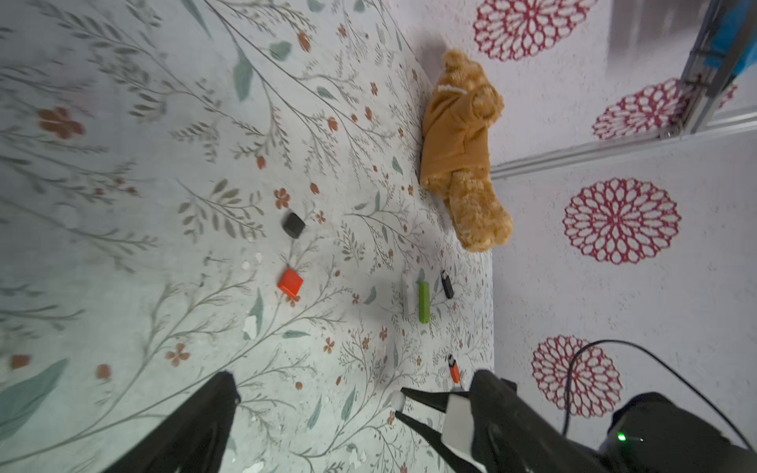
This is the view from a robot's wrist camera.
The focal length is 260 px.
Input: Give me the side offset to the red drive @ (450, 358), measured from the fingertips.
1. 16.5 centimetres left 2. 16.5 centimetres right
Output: 2
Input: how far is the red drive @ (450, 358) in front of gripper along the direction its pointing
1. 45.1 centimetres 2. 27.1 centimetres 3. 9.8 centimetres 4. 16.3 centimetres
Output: 2
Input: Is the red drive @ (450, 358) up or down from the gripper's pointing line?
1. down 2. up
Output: 1
